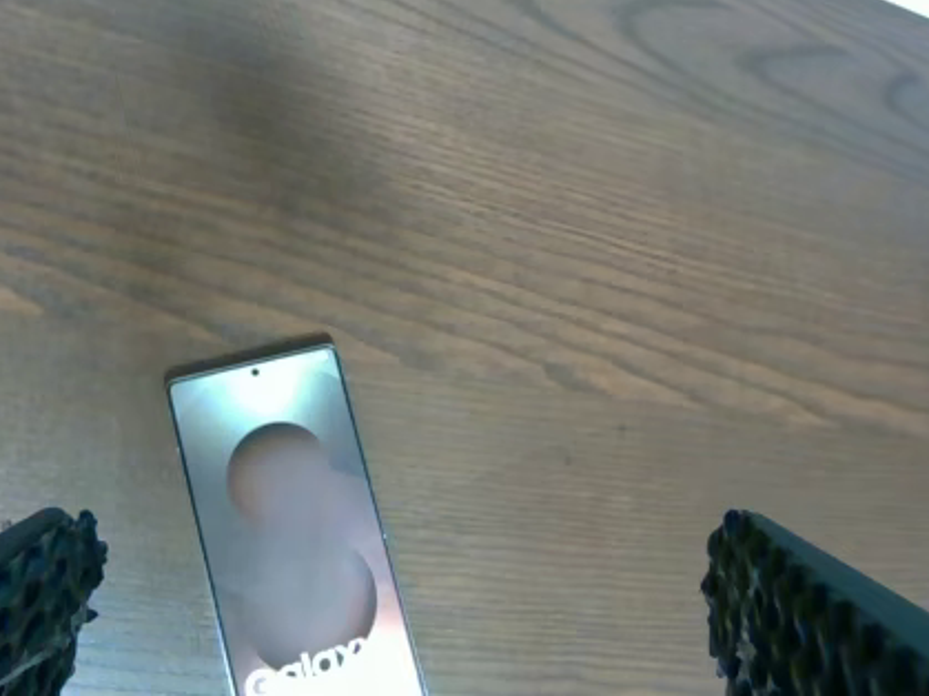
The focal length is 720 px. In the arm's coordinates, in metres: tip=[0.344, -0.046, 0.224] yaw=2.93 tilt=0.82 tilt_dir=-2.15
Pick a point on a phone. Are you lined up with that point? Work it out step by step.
Phone: pixel (318, 641)
Where the gripper would land, going straight down: (204, 528)
Gap right in the image ≈ 0.049 m
Gap up in the image ≈ -0.045 m
Image right, in the arm's axes = (cos(yaw), sin(yaw)) = (cos(2.93), sin(2.93)) = (-0.978, 0.210)
Image up, in the arm's axes = (-sin(yaw), cos(yaw)) = (-0.210, -0.978)
Move = gap right × image right + gap up × image up = 0.049 × (-0.978, 0.210) + (-0.045) × (-0.210, -0.978) = (-0.038, 0.054) m
New position = tip + move = (0.344, -0.046) + (-0.038, 0.054) = (0.306, 0.008) m
Length of the move = √((-0.038)² + 0.054²) = 0.066 m
Lined up (within 0.02 m)? 0.066 ≥ 0.02, so no
